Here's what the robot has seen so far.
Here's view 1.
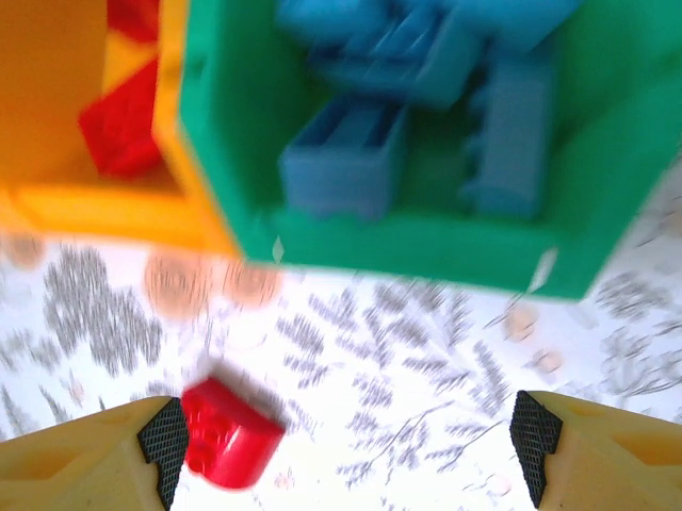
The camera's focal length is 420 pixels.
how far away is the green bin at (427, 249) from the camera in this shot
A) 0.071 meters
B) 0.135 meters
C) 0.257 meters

B)

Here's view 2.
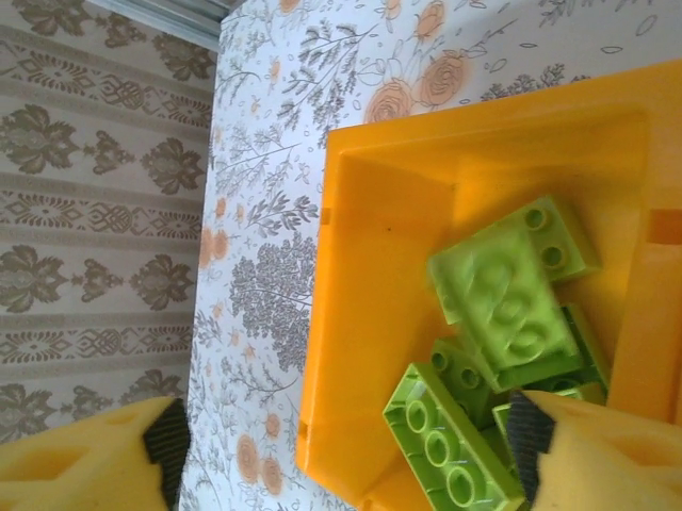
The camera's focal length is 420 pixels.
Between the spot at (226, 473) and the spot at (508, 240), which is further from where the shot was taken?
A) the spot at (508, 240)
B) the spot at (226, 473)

B)

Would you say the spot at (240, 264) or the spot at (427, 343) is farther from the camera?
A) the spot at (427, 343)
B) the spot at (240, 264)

B)

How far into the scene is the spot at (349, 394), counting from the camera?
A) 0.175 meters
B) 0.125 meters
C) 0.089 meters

A)

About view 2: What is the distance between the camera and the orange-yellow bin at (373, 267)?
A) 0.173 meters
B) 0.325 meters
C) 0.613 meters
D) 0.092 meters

A)

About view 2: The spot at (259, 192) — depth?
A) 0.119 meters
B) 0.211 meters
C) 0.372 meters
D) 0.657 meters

C)

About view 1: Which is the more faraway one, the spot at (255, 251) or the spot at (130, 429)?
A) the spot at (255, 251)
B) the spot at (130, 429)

A)

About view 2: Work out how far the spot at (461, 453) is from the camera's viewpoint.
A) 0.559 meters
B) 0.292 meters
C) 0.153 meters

C)

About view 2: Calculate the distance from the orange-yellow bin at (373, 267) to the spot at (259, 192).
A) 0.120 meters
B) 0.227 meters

B)

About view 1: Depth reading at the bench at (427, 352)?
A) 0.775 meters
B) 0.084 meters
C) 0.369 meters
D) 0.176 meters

D)

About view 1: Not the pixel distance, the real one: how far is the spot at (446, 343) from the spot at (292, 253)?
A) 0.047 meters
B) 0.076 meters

B)

